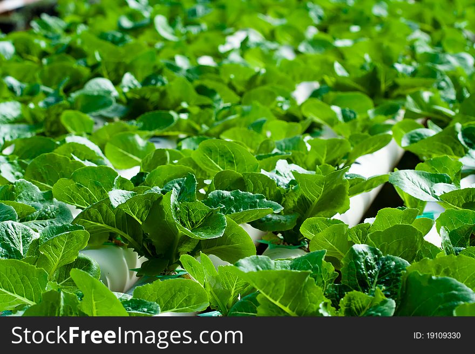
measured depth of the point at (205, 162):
4.9 ft
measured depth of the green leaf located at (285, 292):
3.6 ft
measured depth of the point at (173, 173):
4.8 ft
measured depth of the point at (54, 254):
4.0 ft
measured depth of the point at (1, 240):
4.2 ft
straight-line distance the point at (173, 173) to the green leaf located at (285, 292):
1.4 ft
